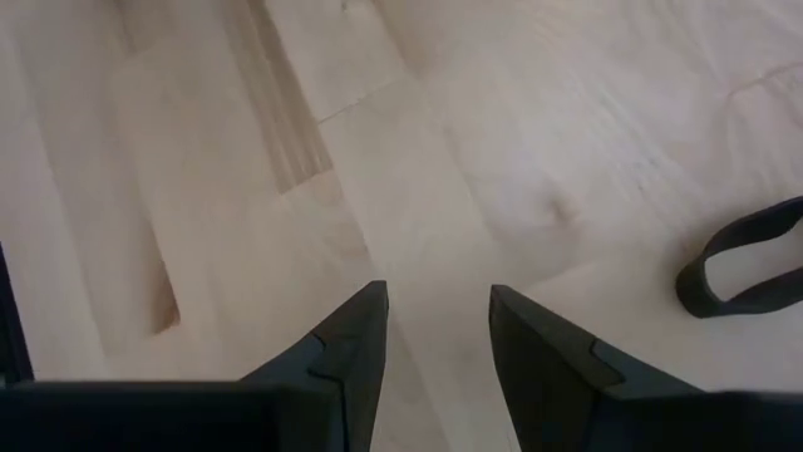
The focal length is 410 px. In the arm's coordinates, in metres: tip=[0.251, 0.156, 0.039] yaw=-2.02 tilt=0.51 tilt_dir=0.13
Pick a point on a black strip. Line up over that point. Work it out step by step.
Black strip: at (776, 294)
Spot straight below the gripper: (467, 286)
Error right in the picture ≈ 0.095 m
Error up in the picture ≈ 0.000 m
Picture right, in the arm's axes = (cos(yaw), sin(yaw)) = (cos(-2.02), sin(-2.02)) = (-0.434, -0.901)
Picture up, in the arm's axes = (-sin(yaw), cos(yaw)) = (0.901, -0.434)
Move = error right × picture right + error up × picture up = 0.095 × (-0.434, -0.901) + 0.000 × (0.901, -0.434) = (-0.041, -0.086) m
Target = tip + move = (0.251, 0.156) + (-0.041, -0.086) = (0.210, 0.070) m
Length of the move = √((-0.041)² + (-0.086)²) = 0.095 m
Lined up before the move (within 0.02 m)? 0.095 ≥ 0.02, so no
